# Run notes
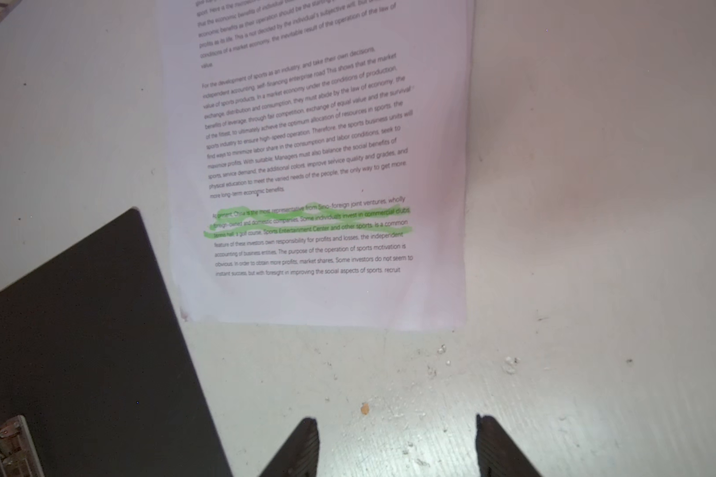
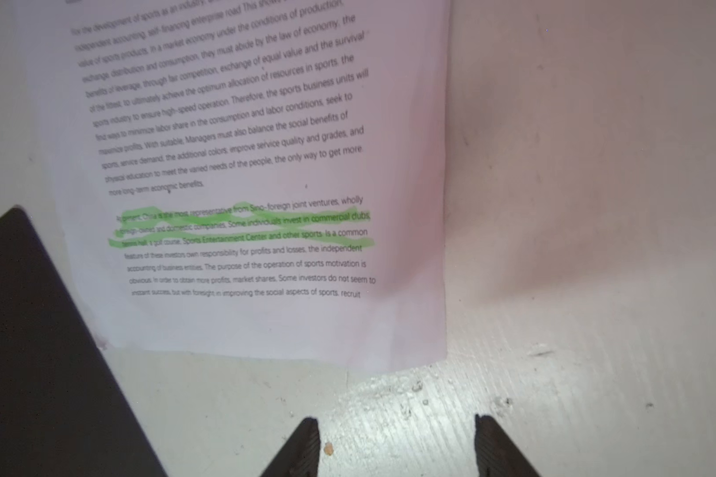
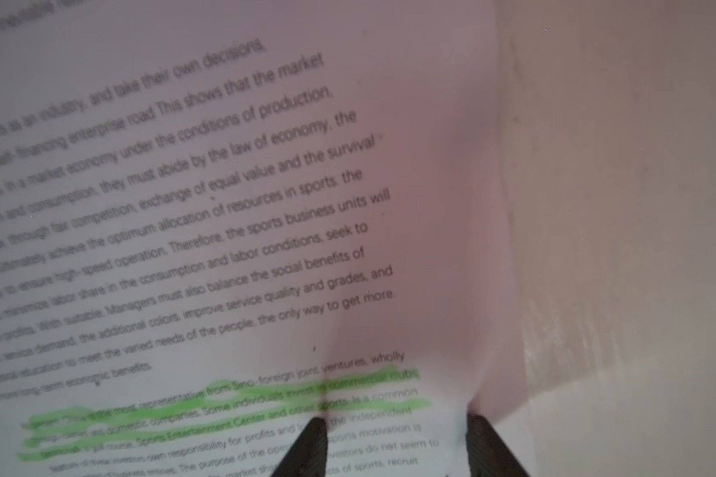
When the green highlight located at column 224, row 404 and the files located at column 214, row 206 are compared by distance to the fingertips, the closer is the green highlight.
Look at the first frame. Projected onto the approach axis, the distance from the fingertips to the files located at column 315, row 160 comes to 137 mm.
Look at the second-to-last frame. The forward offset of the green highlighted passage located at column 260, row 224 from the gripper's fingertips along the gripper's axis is 76 mm.
